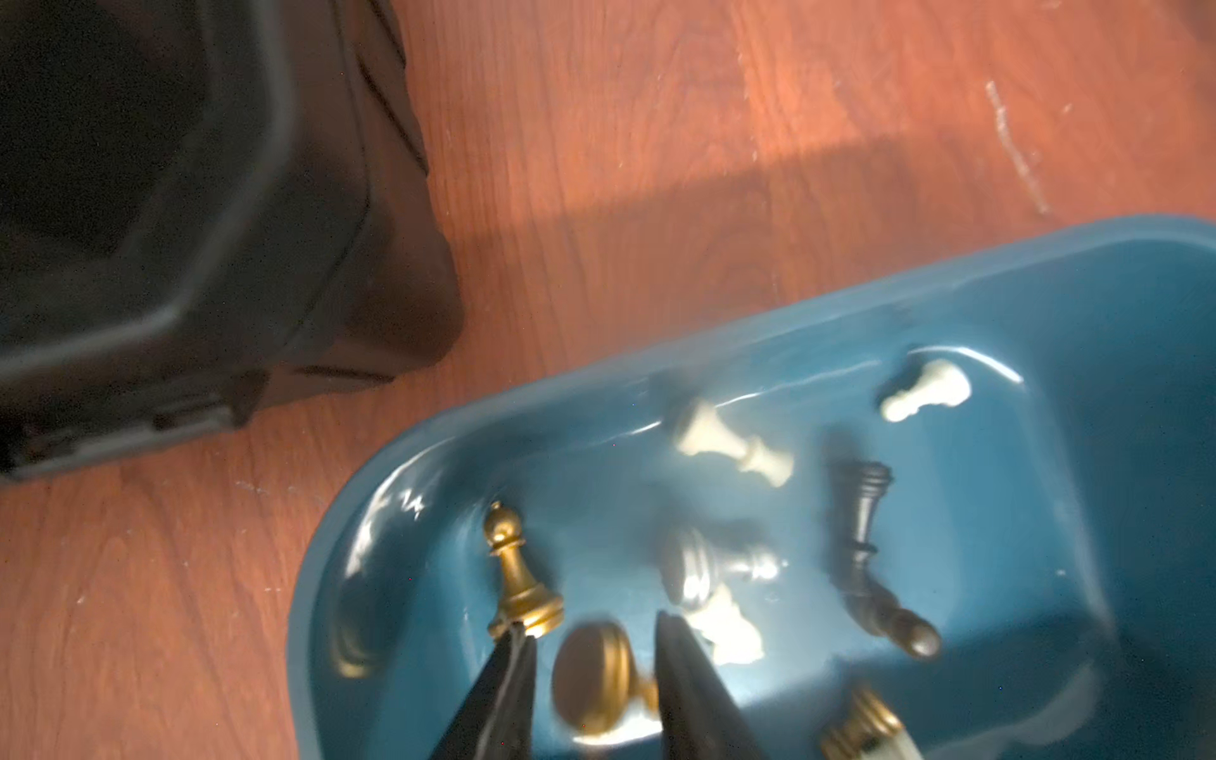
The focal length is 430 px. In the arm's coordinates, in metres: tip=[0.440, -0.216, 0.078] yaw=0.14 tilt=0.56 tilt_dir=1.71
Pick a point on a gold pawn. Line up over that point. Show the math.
Gold pawn: pixel (519, 572)
Spot straight below the gripper: (601, 547)
Gap right in the image ≈ -0.028 m
Gap up in the image ≈ -0.004 m
Image right, in the arm's axes = (cos(yaw), sin(yaw)) = (cos(0.14), sin(0.14)) = (0.990, 0.140)
Image up, in the arm's axes = (-sin(yaw), cos(yaw)) = (-0.140, 0.990)
Move = gap right · image right + gap up · image up = -0.028 · (0.990, 0.140) + (-0.004) · (-0.140, 0.990) = (-0.027, -0.008) m
Goal = tip + move = (0.440, -0.216) + (-0.027, -0.008) = (0.413, -0.224) m
Length of the move = √((-0.027)² + (-0.008)²) = 0.028 m
Lined up before moving (within 0.02 m)? 0.028 ≥ 0.02, so no
